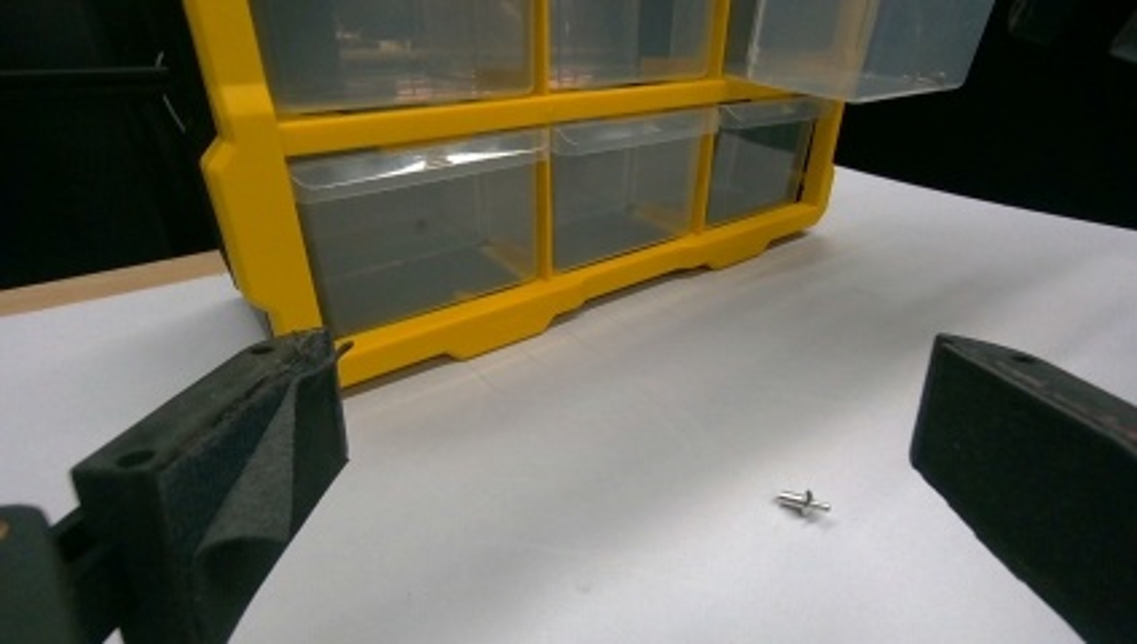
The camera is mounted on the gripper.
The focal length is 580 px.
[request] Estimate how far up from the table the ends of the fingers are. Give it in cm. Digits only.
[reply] 10.0
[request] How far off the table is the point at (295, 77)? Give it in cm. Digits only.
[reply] 13.5
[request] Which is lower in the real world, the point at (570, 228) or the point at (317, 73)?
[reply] point at (570, 228)
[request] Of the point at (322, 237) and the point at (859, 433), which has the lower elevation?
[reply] point at (859, 433)
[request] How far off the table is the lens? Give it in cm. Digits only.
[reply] 16.1
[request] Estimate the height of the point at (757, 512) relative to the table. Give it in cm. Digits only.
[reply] 0.0
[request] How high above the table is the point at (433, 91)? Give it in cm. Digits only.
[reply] 12.7
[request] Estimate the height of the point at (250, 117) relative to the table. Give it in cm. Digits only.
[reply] 12.5
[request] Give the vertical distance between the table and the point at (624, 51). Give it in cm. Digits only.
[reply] 13.9
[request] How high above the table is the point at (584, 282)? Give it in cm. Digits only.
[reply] 2.3
